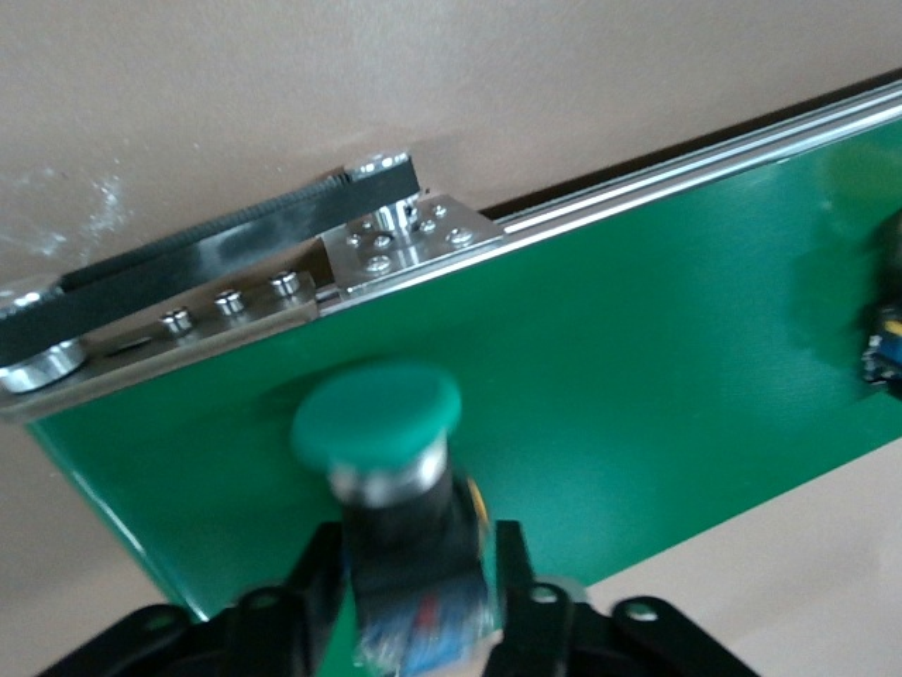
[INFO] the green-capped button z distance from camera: 14 centimetres
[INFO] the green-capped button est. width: 4 centimetres
